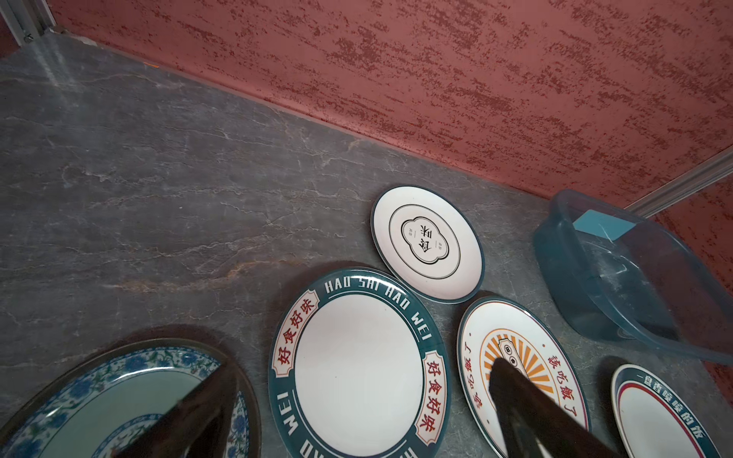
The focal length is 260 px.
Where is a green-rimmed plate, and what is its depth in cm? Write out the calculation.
Pixel: (357, 368)
Endpoints: (269, 362), (447, 362)
Size in pixels = 447 - 269 = 178 px
Physical size ≈ 18.2 cm
Distance = focal length × physical size / size in pixels = 260 × 18.2 / 178 = 26.6 cm
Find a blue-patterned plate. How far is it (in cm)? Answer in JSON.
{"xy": [99, 396], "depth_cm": 18.1}
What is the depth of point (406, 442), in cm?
23.2
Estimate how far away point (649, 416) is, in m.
0.354
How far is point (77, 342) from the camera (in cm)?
19.7
